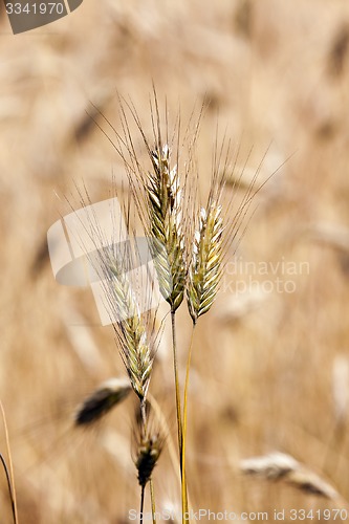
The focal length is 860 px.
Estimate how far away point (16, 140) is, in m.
0.570
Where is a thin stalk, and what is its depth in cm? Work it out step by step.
Location: (177, 380)
Endpoints: (173, 311), (179, 460)
Size in pixels = √((179 − 173)² + (460 − 311)²) = 149 px
Physical size ≈ 7.2 cm
Distance = focal length × physical size / size in pixels = 860 × 7.2 / 149 = 41.6 cm
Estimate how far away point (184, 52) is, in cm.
57.3
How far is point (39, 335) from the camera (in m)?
0.574
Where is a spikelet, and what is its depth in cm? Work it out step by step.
Location: (167, 226)
Endpoints: (158, 147), (173, 310)
Size in pixels = √((173 − 158)² + (310 − 147)²) = 164 px
Physical size ≈ 8.1 cm
Distance = focal length × physical size / size in pixels = 860 × 8.1 / 164 = 42.5 cm
